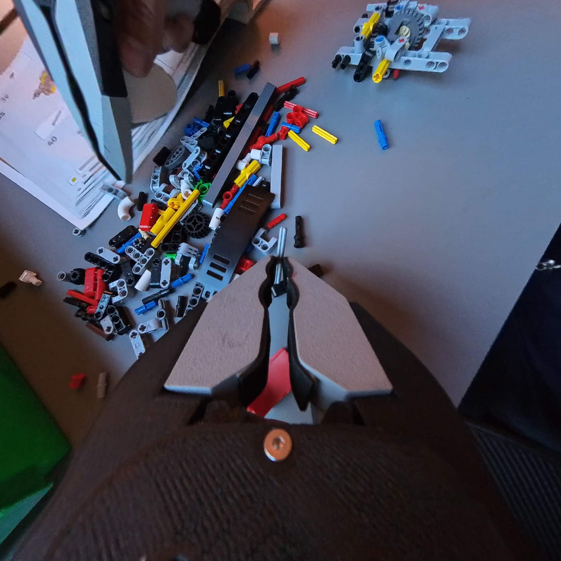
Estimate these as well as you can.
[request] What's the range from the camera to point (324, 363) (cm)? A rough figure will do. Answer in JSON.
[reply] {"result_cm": 7}
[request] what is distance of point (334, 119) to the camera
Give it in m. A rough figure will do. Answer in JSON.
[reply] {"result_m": 0.19}
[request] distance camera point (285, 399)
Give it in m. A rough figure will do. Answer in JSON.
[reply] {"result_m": 0.15}
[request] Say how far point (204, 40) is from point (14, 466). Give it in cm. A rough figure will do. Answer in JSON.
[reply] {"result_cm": 32}
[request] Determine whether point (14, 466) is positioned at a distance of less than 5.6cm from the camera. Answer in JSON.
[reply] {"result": false}
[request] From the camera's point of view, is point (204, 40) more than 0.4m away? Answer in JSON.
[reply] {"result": false}
